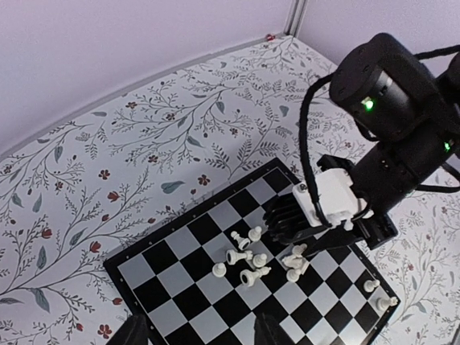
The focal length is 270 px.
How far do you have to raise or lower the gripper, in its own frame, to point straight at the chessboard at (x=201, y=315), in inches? Down: 6.1 in.
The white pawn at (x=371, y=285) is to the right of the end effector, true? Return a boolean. True
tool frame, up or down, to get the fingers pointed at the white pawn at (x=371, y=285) Down.
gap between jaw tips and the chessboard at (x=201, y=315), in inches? Approx. 7.9 in.
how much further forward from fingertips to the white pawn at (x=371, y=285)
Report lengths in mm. Approx. 151 mm.
